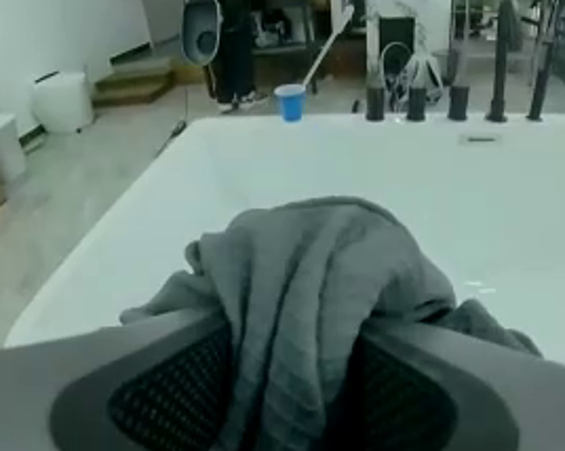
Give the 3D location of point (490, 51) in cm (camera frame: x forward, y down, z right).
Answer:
(203.2, -134.1, 171.7)

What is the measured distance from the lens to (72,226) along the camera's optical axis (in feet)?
4.919

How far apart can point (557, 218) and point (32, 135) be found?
356.9 cm

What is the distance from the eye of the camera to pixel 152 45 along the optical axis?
12.110 feet

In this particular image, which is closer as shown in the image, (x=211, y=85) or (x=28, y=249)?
(x=28, y=249)

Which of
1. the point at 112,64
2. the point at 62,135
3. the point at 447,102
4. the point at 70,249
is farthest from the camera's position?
the point at 112,64

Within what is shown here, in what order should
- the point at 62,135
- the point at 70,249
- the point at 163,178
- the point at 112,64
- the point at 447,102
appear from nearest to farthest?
1. the point at 163,178
2. the point at 70,249
3. the point at 447,102
4. the point at 62,135
5. the point at 112,64

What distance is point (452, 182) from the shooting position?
0.690m

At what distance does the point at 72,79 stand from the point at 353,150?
263.8 cm

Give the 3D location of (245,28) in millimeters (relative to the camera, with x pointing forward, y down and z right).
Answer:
(1921, -1359, -270)

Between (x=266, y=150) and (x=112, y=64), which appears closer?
(x=266, y=150)

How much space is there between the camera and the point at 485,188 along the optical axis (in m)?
0.681

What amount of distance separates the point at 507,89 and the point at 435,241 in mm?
2130

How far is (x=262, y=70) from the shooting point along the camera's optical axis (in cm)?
275.2

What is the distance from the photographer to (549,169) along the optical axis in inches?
24.90

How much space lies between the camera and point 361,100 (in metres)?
2.099

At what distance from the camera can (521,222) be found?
705mm

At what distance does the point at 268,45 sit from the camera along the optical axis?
245.5 cm

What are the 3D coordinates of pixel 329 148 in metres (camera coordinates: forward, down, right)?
(0.711, -0.175, 0.110)

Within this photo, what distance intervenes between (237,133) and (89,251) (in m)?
0.427

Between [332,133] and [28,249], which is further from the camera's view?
[28,249]

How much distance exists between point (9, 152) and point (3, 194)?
0.345 metres

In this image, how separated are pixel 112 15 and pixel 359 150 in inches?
150.90
